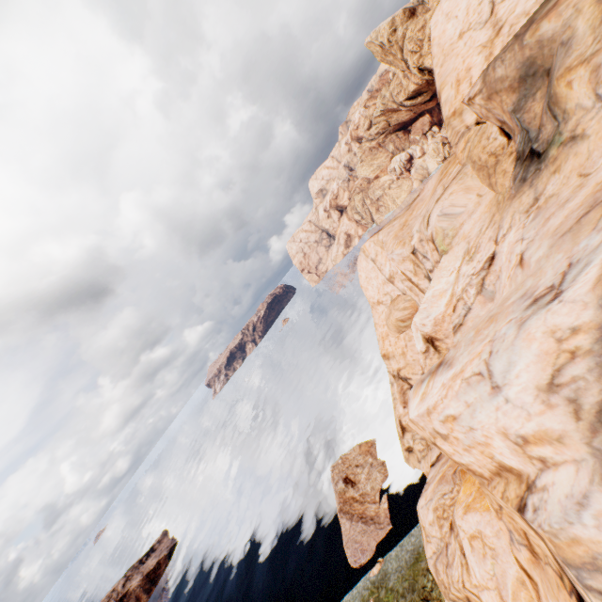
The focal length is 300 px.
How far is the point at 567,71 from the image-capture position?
9367 mm

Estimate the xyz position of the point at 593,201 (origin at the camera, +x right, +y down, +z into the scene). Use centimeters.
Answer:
(725, -246, 747)

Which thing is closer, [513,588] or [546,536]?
[546,536]

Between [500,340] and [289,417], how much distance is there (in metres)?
73.0

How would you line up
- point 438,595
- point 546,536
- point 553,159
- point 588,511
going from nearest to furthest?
point 588,511
point 546,536
point 553,159
point 438,595

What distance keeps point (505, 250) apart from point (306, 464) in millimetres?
52222

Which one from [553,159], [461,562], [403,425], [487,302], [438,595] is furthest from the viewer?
[403,425]

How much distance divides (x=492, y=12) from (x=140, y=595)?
116172 millimetres

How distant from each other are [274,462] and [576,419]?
6860cm

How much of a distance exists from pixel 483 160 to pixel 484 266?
6.49 meters

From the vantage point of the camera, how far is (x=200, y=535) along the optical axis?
7181 cm

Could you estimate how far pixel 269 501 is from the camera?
181ft

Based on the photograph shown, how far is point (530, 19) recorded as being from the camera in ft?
40.1

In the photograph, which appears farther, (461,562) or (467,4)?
(467,4)

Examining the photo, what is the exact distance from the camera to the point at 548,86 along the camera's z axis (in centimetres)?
1073

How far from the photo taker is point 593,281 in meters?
5.31

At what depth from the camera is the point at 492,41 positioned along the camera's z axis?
60.2 feet

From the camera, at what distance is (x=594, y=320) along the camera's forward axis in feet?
16.6

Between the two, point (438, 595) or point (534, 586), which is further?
point (438, 595)

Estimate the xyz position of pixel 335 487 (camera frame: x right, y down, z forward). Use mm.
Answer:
(4488, 24405, 39344)

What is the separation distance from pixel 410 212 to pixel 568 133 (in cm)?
1601

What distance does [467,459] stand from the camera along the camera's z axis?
818 centimetres

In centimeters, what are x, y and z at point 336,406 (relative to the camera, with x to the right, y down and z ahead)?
(675, 2026, 5762)
